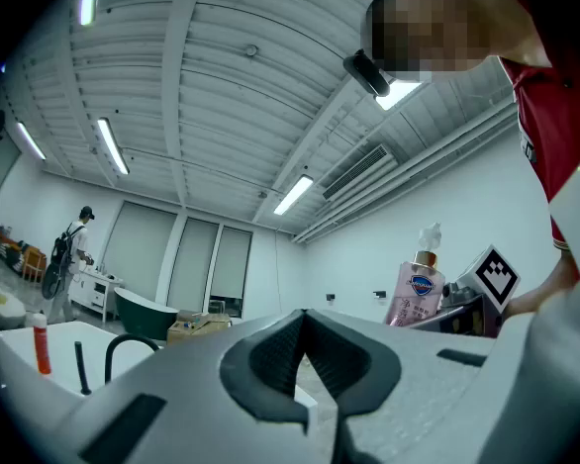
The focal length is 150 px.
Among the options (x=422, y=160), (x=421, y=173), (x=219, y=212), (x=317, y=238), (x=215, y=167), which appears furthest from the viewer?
(x=317, y=238)

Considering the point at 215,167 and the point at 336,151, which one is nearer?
the point at 336,151

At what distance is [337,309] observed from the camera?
2.836m

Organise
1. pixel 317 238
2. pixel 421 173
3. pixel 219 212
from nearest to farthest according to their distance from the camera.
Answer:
1. pixel 421 173
2. pixel 219 212
3. pixel 317 238

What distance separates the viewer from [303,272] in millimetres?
4205

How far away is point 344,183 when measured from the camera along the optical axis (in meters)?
2.331

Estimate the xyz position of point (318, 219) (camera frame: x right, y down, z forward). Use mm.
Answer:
(695, -322, 3636)

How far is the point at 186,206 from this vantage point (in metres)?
3.268

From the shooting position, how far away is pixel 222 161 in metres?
2.351

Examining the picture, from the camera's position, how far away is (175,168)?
2192 millimetres

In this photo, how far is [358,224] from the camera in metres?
2.905

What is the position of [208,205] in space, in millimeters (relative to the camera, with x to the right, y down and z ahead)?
(-2081, -688, 3566)

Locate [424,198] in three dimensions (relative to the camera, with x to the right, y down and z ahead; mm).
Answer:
(2031, -538, 1762)

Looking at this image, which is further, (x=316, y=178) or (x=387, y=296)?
(x=316, y=178)

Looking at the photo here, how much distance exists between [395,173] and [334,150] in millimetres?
972

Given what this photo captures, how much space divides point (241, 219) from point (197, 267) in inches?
63.75

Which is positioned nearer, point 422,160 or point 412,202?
point 422,160

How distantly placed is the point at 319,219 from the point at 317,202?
0.504 m

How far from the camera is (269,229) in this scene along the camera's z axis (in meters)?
4.282

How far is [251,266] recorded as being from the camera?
3683mm

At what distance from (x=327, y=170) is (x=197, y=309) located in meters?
3.925

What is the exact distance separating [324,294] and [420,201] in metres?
2.749

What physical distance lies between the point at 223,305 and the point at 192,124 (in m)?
3.538
